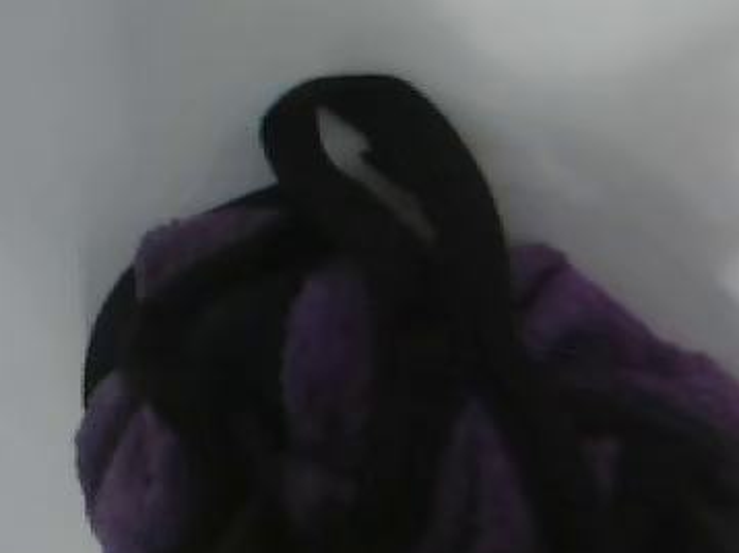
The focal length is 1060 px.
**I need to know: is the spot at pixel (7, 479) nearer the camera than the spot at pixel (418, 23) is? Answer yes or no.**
No.

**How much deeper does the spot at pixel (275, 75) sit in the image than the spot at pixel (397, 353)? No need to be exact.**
Roughly 26 mm.

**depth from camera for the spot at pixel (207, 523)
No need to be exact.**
Roughly 111 mm.

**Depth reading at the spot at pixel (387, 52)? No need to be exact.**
Roughly 139 mm.

